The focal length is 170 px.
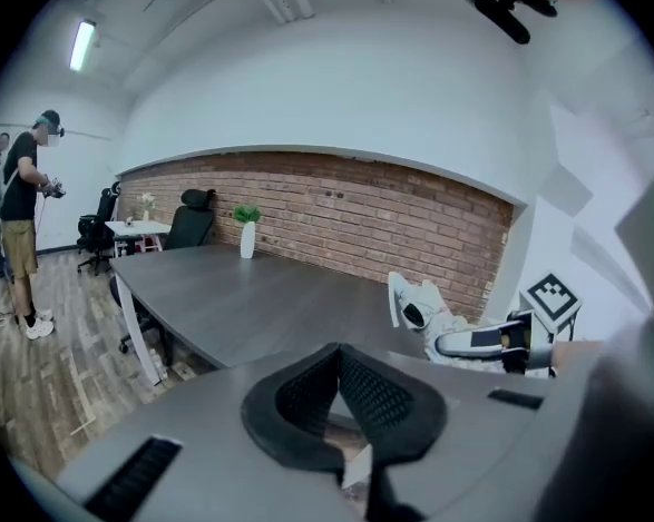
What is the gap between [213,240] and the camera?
124.6cm

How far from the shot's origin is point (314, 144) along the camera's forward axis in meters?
0.800

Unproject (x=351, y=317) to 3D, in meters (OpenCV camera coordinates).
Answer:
(0.077, 0.181, 0.516)

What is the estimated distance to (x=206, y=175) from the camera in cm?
118.6

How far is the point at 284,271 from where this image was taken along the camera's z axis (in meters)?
0.827

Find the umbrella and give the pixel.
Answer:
(420, 305)

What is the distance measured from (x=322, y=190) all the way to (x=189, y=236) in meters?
1.018

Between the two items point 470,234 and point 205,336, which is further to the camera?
point 470,234

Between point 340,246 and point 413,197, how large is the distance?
50.8 cm

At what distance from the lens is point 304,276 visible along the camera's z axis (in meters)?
0.806

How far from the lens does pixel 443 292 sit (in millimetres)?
870

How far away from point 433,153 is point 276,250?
3.514 feet

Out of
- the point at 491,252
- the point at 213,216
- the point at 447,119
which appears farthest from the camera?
the point at 213,216

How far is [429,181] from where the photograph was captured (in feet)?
2.625

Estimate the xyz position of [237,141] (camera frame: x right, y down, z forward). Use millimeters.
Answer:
(-599, -789, 916)

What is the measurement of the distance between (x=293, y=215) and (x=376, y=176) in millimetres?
547

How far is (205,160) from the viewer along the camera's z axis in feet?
3.844

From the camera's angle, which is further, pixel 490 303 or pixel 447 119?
pixel 490 303
